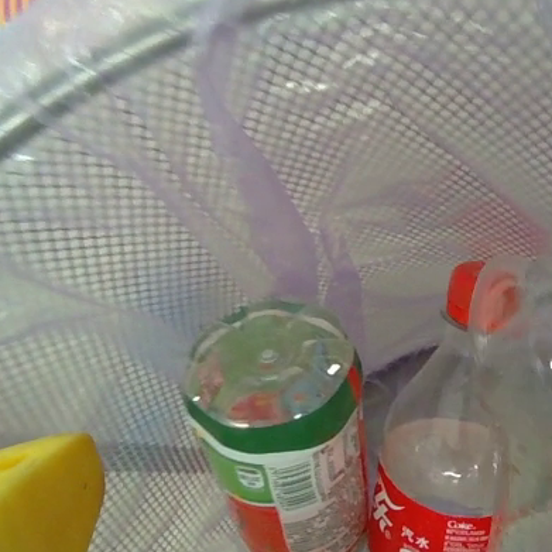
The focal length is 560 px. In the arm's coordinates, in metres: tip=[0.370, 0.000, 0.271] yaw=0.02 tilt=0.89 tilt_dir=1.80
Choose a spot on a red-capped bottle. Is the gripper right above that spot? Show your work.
Red-capped bottle: at (439, 475)
Spot straight below the gripper: (453, 477)
Error right in the image ~ -0.005 m
Error up in the image ~ 0.001 m
Image right, in the arm's axes = (cos(yaw), sin(yaw)) = (cos(0.02), sin(0.02)) = (1.000, 0.020)
Image up, in the arm's axes = (-sin(yaw), cos(yaw)) = (-0.020, 1.000)
Move = error right * image right + error up * image up = -0.005 * (1.000, 0.020) + 0.001 * (-0.020, 1.000) = (-0.005, 0.001) m
Target = tip + move = (0.370, 0.000) + (-0.005, 0.001) = (0.365, 0.001) m
Distance to move = sqrt((-0.005)**2 + 0.001**2) = 0.005 m
Lined up (within 0.02 m)? 0.005 < 0.02, so yes
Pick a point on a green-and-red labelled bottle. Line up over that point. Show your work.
Green-and-red labelled bottle: at (283, 455)
Spot straight below the gripper: (453, 477)
Error right in the image ~ -0.049 m
Error up in the image ~ 0.006 m
Image right, in the arm's axes = (cos(yaw), sin(yaw)) = (cos(0.02), sin(0.02)) = (1.000, 0.020)
Image up, in the arm's axes = (-sin(yaw), cos(yaw)) = (-0.020, 1.000)
Move = error right * image right + error up * image up = -0.049 * (1.000, 0.020) + 0.006 * (-0.020, 1.000) = (-0.049, 0.005) m
Target = tip + move = (0.370, 0.000) + (-0.049, 0.005) = (0.321, 0.005) m
Distance to move = sqrt((-0.049)**2 + 0.005**2) = 0.049 m
Lined up to begin with (within 0.02 m)? 0.049 >= 0.02, so no
